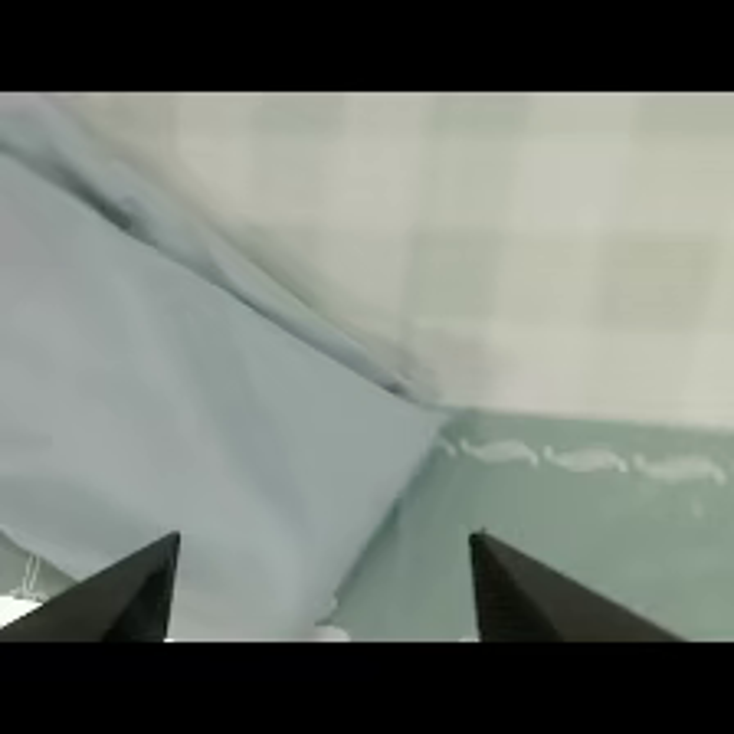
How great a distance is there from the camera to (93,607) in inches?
5.68

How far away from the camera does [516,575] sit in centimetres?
16.5

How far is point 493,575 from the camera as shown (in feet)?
0.58

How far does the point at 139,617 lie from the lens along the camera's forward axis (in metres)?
0.16

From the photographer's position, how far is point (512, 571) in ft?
0.55

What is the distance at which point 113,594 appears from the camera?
15.1 centimetres

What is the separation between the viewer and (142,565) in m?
0.17

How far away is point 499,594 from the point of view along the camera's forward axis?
6.85 inches

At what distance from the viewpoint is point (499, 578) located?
0.17m
